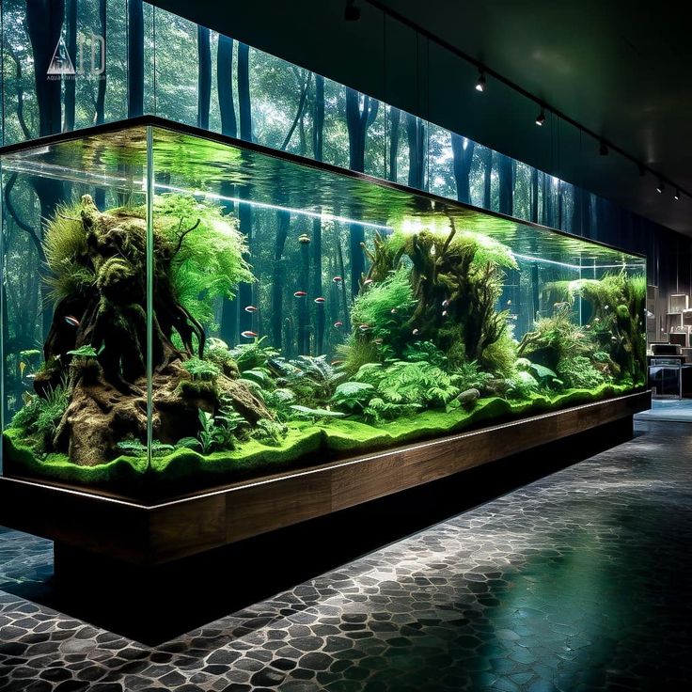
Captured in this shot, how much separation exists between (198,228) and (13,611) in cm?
204

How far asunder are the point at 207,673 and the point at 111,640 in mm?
587

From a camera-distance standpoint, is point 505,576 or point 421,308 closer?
point 505,576

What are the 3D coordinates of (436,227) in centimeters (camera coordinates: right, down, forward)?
(67, -88, 527)

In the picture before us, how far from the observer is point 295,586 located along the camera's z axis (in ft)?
12.2

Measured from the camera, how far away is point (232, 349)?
3.77m

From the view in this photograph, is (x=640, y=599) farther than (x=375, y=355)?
No

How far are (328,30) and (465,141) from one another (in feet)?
14.0

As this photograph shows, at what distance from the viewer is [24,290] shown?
3.72 meters

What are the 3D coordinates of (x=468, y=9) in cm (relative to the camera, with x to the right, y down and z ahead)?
(87, -238, 503)

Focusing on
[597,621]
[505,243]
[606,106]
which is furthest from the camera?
[606,106]

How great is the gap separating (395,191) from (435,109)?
10.9 ft

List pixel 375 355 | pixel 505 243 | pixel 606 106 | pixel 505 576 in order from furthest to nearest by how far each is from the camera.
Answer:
pixel 606 106
pixel 505 243
pixel 375 355
pixel 505 576

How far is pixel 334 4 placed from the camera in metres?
4.91

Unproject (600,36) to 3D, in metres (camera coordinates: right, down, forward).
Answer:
(1.99, -2.43, 5.56)

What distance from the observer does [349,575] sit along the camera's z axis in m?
3.89

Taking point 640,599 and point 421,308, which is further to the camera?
point 421,308

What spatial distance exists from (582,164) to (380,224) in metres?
6.42

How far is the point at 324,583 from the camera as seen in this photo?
3.77 m

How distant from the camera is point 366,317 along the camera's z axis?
4.64m

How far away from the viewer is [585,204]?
13500mm

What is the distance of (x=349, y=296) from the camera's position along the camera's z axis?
454 cm

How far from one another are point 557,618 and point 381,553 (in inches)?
51.1
